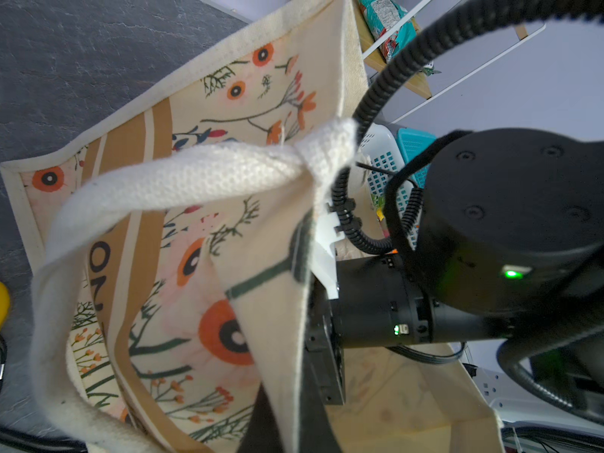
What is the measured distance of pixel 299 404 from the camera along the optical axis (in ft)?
0.22

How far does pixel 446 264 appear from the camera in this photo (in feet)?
0.37

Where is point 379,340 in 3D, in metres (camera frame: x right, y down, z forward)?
(0.048, 0.066, 0.163)

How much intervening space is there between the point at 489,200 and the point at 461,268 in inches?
1.08

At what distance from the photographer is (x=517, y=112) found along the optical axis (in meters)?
0.67

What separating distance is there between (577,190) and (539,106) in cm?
76.1

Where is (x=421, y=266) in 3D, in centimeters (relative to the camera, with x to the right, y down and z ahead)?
(6.2, 2.0, 14.1)

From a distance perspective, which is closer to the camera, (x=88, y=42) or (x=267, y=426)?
(x=267, y=426)

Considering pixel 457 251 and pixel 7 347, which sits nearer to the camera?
pixel 457 251

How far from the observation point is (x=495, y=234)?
0.297 feet

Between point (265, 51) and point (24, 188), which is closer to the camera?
point (265, 51)

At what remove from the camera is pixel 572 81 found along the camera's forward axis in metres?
0.60

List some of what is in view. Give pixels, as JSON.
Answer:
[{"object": "rope handle", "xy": [171, 180]}]

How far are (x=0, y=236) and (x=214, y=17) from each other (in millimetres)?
456

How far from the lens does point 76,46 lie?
0.953 ft

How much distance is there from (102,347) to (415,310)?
278 millimetres

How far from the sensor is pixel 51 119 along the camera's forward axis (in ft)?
0.84

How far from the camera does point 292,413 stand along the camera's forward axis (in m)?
0.06
